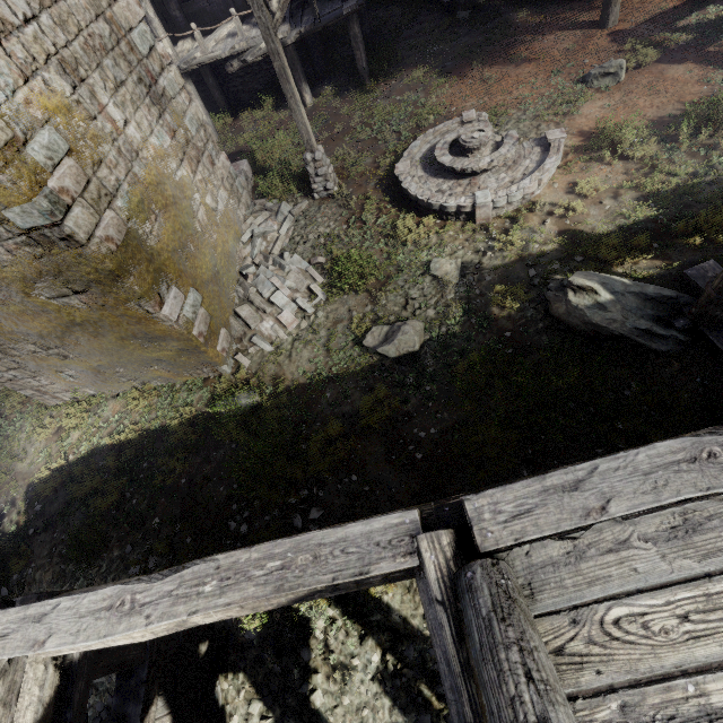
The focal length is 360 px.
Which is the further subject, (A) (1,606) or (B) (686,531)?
(A) (1,606)

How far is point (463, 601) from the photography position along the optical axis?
2309 millimetres

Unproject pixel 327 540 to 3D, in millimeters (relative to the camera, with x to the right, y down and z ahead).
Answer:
(-273, 1419, 2865)

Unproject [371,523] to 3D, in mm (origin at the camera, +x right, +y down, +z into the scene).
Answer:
(76, 1275, 2844)

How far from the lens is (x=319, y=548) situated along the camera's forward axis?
2.85 meters

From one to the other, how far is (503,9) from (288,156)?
10086 mm

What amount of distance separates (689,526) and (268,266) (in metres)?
9.58

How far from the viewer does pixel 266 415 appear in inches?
311

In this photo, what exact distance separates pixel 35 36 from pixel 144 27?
129 inches

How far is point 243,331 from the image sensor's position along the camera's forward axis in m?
9.33

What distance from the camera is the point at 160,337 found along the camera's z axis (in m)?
7.72

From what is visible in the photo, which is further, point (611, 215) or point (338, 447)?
point (611, 215)

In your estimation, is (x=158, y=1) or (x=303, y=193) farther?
(x=158, y=1)

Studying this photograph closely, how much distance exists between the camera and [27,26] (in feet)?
17.3

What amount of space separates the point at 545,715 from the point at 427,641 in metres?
4.72

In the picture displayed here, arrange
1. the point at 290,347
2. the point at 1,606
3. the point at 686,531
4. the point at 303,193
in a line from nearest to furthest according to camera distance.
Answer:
1. the point at 686,531
2. the point at 1,606
3. the point at 290,347
4. the point at 303,193

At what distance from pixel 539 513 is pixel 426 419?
432cm

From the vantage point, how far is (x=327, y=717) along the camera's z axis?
5.60m

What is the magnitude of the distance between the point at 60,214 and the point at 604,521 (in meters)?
7.44

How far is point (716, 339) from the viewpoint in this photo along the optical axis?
5707 millimetres

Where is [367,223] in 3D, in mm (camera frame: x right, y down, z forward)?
(173, -3864, 10094)

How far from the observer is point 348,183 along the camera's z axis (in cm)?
1138

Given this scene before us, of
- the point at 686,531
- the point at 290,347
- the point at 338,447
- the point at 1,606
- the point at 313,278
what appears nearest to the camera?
the point at 686,531
